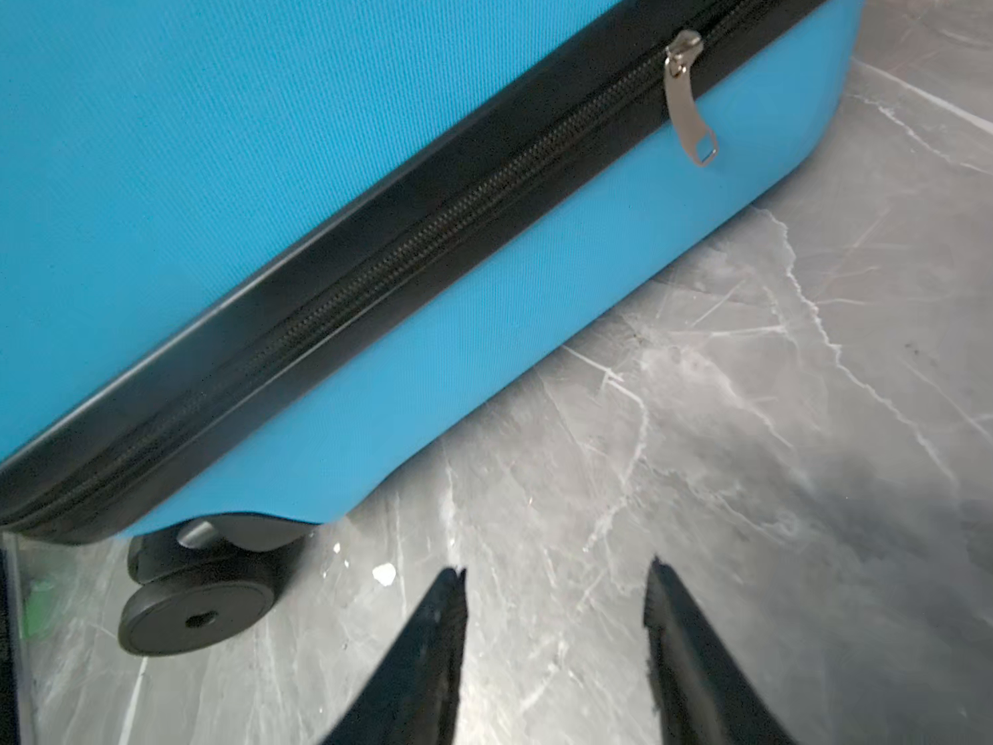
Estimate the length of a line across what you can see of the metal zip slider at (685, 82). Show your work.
Real span ≈ 3.9 cm
Edge pixels: (679, 32), (697, 165)
Span in the image = √((697 − 679)² + (165 − 32)²) = 134 px
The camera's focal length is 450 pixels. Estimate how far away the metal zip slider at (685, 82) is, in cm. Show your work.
Depth = focal length × real span / span in the image = 450 × 3.9 / 134 = 13.1 cm
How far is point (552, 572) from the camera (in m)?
0.185
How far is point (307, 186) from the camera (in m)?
0.109
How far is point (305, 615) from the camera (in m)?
0.222
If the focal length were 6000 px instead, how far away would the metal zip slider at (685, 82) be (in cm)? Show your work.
Depth = focal length × real span / span in the image = 6000 × 3.9 / 134 = 174.6 cm
